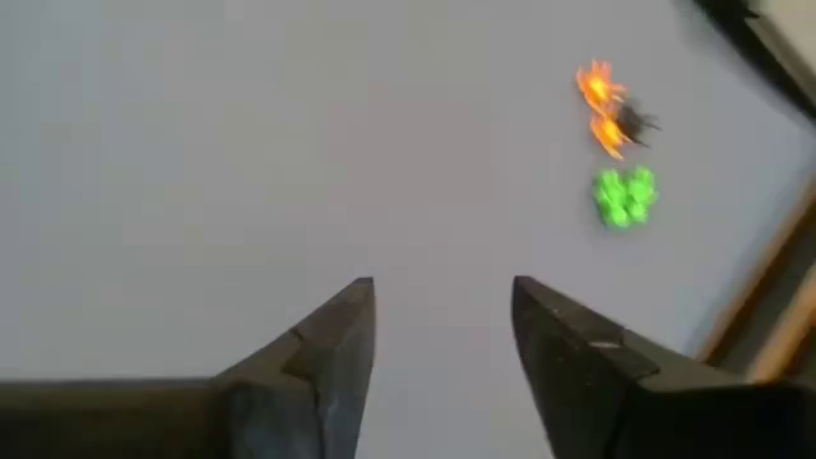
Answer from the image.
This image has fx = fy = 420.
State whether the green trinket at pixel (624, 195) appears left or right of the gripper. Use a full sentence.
The green trinket at pixel (624, 195) lies to the gripper's right.

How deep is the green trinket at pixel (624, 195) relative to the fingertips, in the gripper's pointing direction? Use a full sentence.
For the fingertips to be even with the green trinket at pixel (624, 195), the arm must advance 6.5 in.

